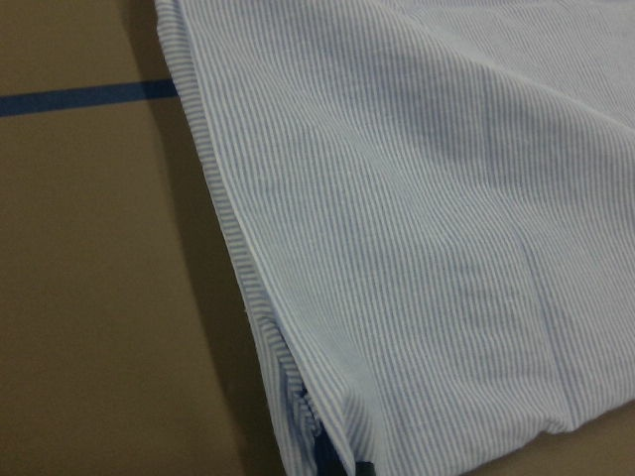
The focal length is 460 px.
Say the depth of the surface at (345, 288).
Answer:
approximately 19.0 centimetres
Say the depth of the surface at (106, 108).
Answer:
approximately 20.2 centimetres
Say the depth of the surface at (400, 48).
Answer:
approximately 22.1 centimetres
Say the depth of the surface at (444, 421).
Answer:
approximately 17.6 centimetres
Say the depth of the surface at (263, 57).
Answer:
approximately 21.4 centimetres
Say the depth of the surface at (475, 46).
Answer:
approximately 25.4 centimetres
